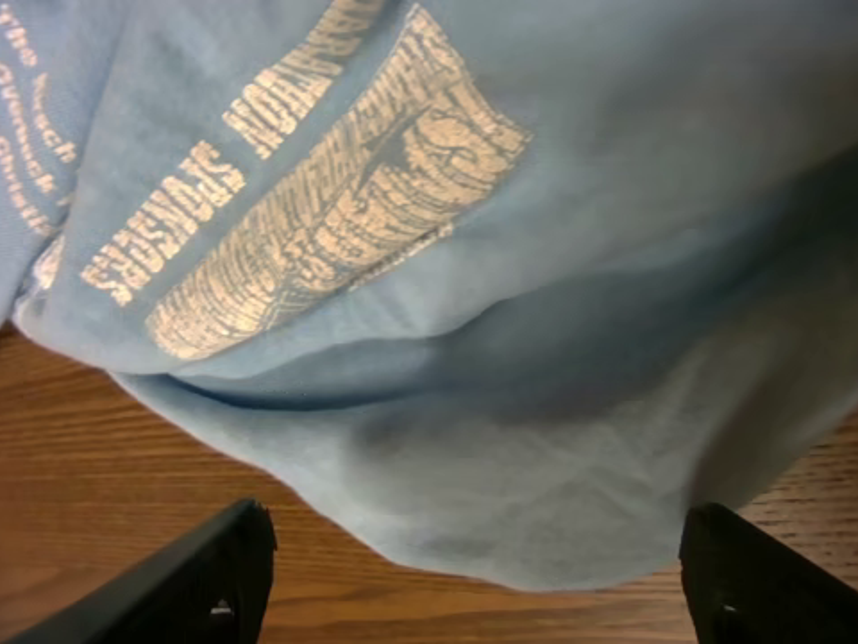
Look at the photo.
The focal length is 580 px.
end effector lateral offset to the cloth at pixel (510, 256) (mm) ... right 6
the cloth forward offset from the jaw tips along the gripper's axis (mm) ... 27
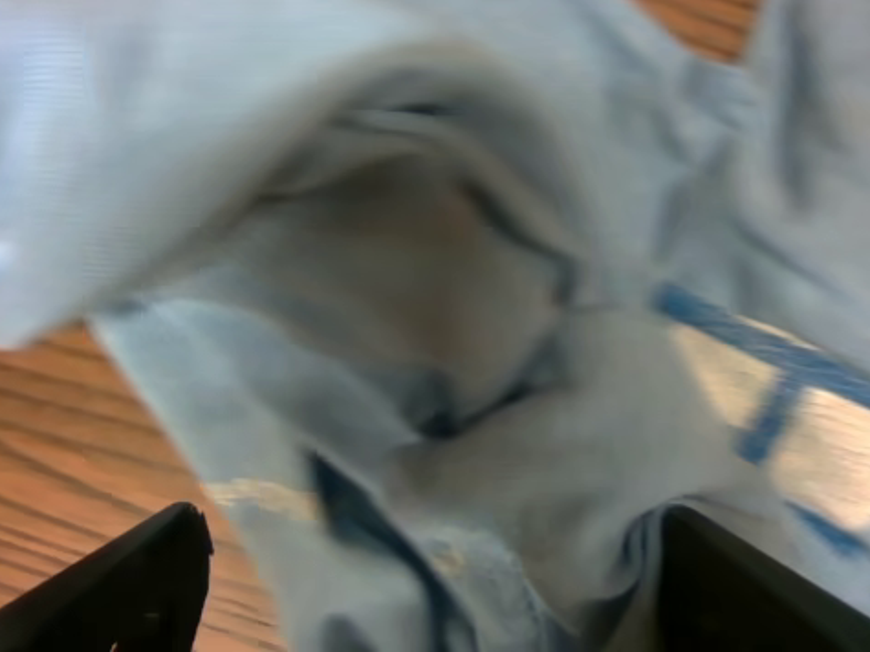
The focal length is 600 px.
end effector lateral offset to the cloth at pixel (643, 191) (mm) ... right 49
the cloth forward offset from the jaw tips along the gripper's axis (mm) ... 66
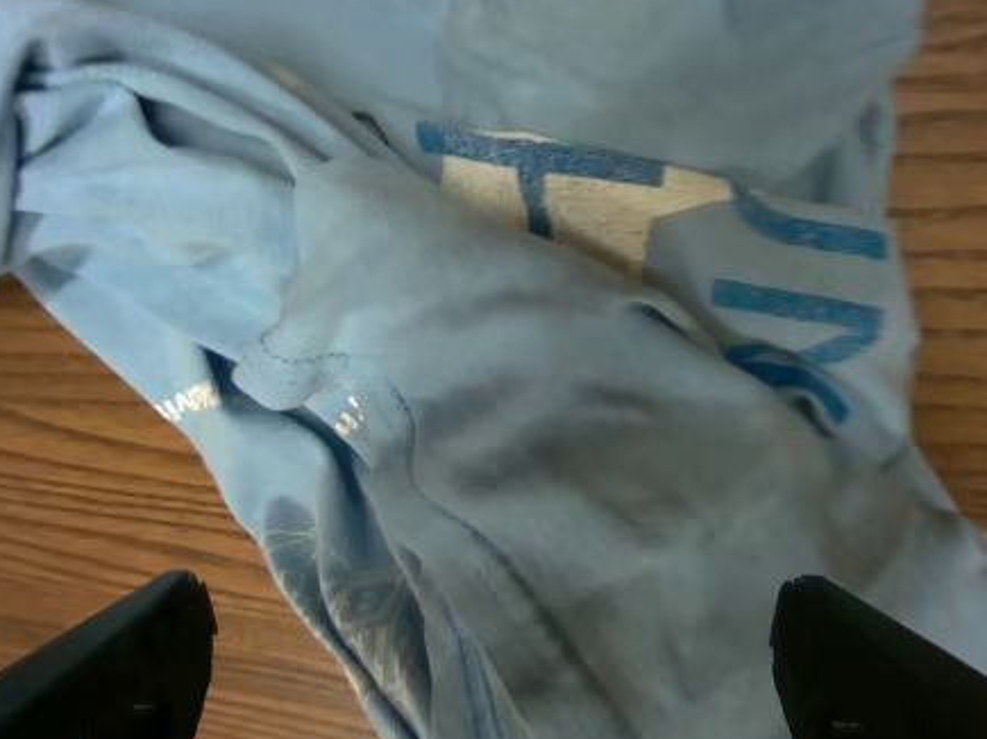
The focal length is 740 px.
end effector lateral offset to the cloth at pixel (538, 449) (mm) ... right 9
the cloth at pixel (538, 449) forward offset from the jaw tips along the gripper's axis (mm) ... 46
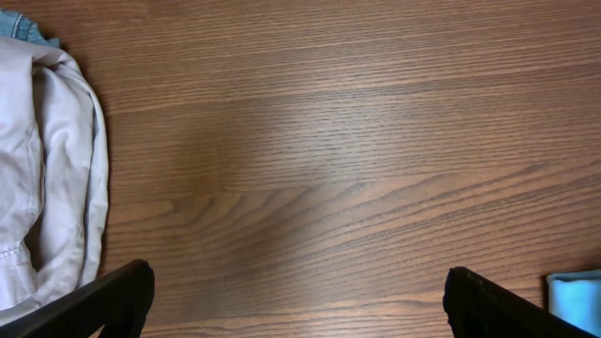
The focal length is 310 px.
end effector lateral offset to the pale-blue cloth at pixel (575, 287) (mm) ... right 278
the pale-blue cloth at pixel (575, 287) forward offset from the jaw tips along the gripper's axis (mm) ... 153
